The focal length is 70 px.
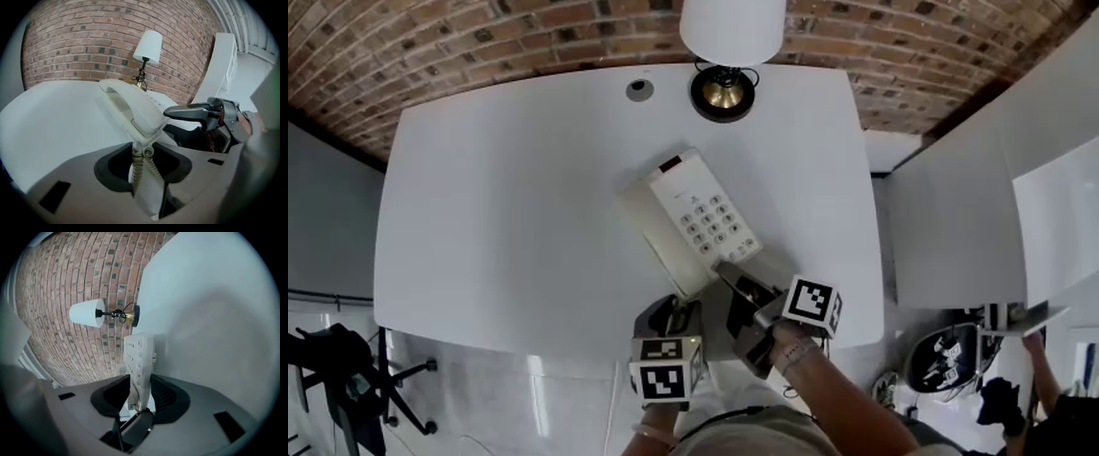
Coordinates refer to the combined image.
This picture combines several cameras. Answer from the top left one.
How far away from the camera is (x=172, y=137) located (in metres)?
0.143

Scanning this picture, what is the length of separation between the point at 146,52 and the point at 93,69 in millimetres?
372

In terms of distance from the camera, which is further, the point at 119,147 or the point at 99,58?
the point at 99,58

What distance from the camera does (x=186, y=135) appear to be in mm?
132

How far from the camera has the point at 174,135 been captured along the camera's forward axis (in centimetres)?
13.9

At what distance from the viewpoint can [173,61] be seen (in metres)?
0.472

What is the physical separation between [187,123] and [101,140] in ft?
1.149

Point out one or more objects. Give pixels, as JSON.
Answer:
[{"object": "handset", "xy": [139, 105]}]

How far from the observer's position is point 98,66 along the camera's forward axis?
362 millimetres

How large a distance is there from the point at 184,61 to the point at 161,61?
26.8 cm

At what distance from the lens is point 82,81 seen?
1.185 ft

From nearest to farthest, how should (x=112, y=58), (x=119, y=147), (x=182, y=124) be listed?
(x=119, y=147) → (x=182, y=124) → (x=112, y=58)

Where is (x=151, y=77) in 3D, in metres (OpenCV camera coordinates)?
(0.091, -0.287, 0.520)

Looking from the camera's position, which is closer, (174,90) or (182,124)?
(182,124)

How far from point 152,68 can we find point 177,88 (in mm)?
384

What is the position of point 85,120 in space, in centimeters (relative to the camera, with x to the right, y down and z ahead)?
(-14.8, 2.7, 14.4)

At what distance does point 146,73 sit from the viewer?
48.7 centimetres

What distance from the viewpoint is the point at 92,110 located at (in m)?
0.183
